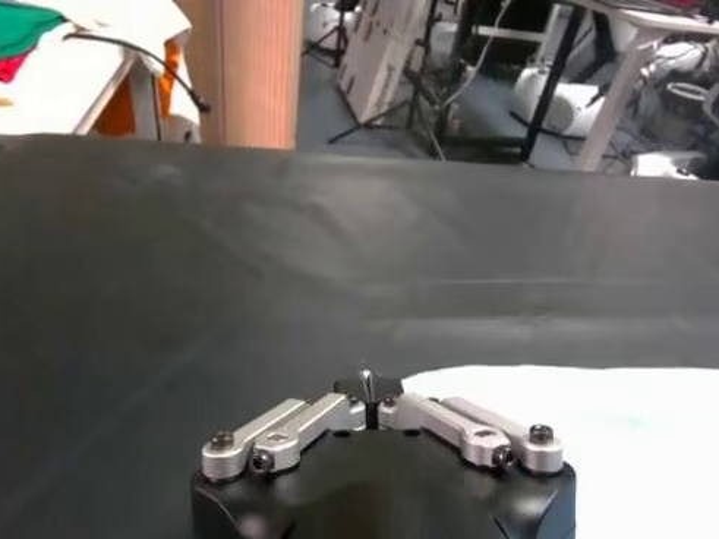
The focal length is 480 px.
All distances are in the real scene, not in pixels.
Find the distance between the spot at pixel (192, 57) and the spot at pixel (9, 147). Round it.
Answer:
137 centimetres.
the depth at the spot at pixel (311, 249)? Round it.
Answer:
30 centimetres.
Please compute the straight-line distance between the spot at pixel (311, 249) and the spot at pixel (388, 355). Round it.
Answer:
9 centimetres.
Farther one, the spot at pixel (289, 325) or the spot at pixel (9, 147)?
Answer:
The spot at pixel (9, 147).
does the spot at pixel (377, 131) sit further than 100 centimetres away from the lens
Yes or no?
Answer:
Yes.
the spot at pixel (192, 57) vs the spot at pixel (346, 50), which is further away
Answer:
The spot at pixel (346, 50).
